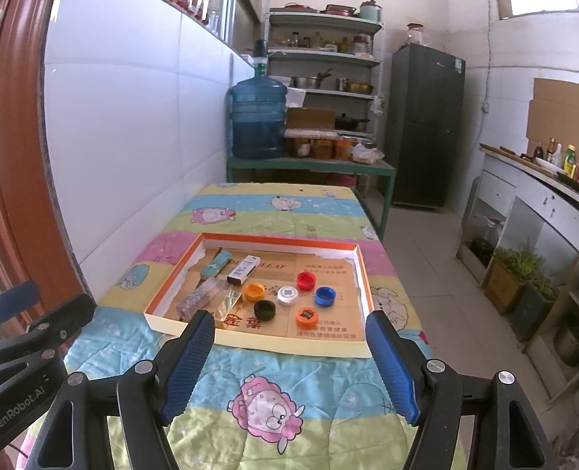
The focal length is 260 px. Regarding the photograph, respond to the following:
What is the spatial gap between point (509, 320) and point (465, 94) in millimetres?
1992

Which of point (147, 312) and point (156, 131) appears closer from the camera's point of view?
point (147, 312)

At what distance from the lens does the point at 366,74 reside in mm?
2059

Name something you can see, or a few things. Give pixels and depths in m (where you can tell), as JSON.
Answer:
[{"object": "counter", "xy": [550, 193]}, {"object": "shallow cardboard box lid", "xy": [255, 346], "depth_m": 0.288}]

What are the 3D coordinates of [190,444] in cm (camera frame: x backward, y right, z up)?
(-17.7, -9.8, -20.1)

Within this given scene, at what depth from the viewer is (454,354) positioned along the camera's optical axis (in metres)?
0.822

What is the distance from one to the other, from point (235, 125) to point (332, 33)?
1.720 metres

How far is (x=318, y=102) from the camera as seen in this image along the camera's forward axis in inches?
84.45

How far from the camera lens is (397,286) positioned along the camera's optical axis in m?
0.413

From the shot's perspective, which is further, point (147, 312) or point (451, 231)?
point (451, 231)

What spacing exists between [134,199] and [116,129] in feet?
0.478

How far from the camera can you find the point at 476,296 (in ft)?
3.690

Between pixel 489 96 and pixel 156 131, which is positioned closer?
pixel 156 131

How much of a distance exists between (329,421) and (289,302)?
17.8 centimetres

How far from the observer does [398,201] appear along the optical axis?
7.068ft

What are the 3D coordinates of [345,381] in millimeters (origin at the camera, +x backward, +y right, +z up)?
(-255, 64, -165)

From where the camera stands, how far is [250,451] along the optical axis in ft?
0.590

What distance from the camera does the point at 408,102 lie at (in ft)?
5.663
